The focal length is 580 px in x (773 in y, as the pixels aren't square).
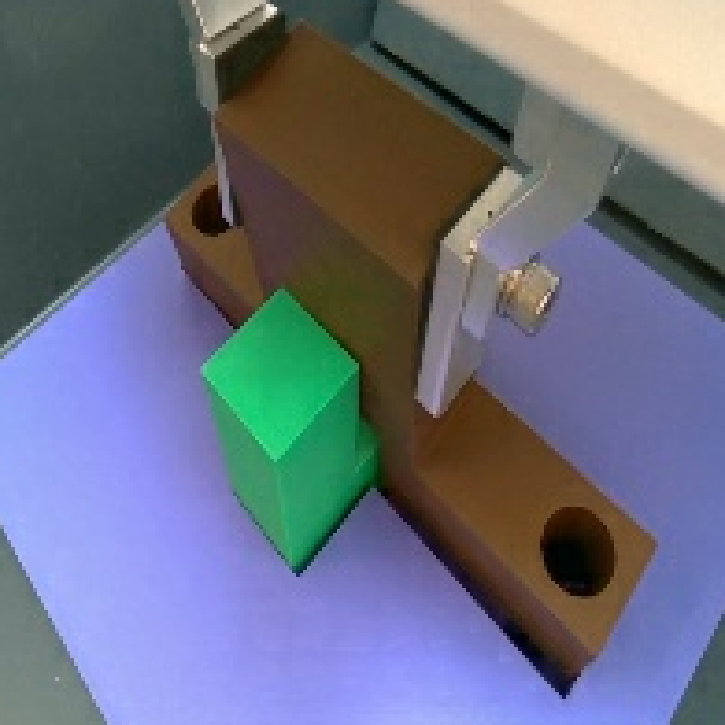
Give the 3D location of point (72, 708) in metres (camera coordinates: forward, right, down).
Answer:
(0.207, -0.111, 0.100)

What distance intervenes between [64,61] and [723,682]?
0.346 metres

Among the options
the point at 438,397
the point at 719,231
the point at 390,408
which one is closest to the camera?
the point at 438,397

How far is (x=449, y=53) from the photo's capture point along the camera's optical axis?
1.209ft

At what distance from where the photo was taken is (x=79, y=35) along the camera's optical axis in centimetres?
27.1

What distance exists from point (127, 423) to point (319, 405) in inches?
3.71

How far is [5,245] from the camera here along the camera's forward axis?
0.271 m

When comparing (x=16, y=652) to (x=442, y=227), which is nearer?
(x=442, y=227)

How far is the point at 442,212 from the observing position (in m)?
0.118

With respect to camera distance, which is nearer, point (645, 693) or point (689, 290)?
point (645, 693)

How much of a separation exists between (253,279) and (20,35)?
15.4 centimetres

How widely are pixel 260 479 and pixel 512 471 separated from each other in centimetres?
7.4

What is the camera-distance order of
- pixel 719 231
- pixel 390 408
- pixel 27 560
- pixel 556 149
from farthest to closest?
pixel 719 231 → pixel 27 560 → pixel 390 408 → pixel 556 149

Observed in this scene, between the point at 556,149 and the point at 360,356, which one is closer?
the point at 556,149

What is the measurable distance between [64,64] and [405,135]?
221 mm

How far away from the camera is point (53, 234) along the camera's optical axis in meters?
0.287

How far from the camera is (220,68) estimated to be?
0.430 feet

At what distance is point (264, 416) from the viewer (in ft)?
0.473

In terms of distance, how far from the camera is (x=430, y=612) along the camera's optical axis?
178 millimetres

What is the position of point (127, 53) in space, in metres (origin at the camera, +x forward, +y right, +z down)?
(0.290, -0.120, -0.119)

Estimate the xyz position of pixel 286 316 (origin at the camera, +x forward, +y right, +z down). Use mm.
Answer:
(158, -21, -9)

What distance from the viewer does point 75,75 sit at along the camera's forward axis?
0.900 feet

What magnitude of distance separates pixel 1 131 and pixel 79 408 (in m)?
0.124
